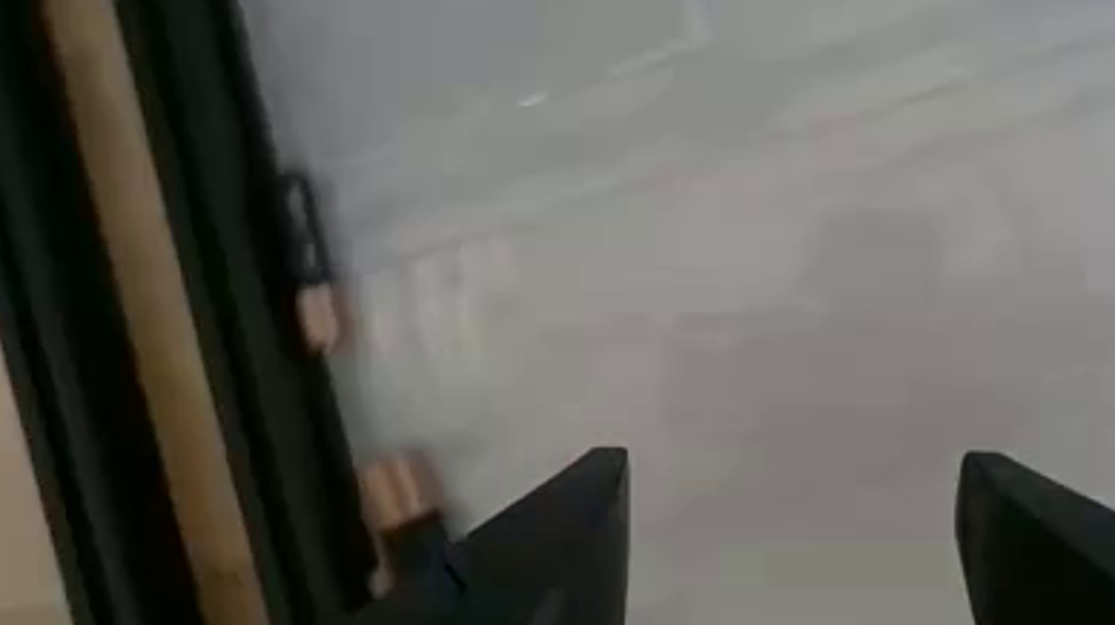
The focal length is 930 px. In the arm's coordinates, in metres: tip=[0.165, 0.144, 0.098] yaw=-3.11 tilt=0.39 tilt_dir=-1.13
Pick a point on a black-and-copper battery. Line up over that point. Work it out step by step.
Black-and-copper battery: at (308, 253)
Where the gripper would land: (802, 420)
Error right in the picture ≈ -0.121 m
Error up in the picture ≈ 0.040 m
Picture right, in the arm's axes = (cos(yaw), sin(yaw)) = (cos(-3.11), sin(-3.11)) = (-1.000, -0.032)
Picture up, in the arm's axes = (-sin(yaw), cos(yaw)) = (0.032, -1.000)
Move = error right × picture right + error up × picture up = -0.121 × (-1.000, -0.032) + 0.040 × (0.032, -1.000) = (0.122, -0.036) m
Target = tip + move = (0.165, 0.144) + (0.122, -0.036) = (0.287, 0.108) m
Distance to move = √(0.122² + (-0.036)²) = 0.127 m
Lined up already (within 0.02 m)? 0.127 ≥ 0.02, so no
